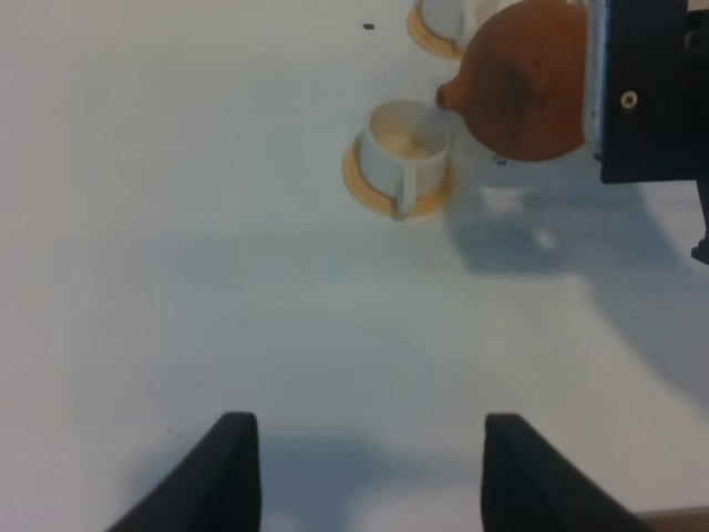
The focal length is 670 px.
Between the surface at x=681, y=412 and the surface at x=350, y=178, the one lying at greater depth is the surface at x=350, y=178.
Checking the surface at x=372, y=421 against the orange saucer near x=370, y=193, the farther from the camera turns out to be the orange saucer near x=370, y=193.
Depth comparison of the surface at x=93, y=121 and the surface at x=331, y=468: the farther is the surface at x=93, y=121.
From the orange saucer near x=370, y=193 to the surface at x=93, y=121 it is 6.9 inches.
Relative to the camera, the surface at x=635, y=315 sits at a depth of 14.4 inches.
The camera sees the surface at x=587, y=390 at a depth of 13.3 inches.
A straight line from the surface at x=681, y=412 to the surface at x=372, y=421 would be 6.0 inches long.
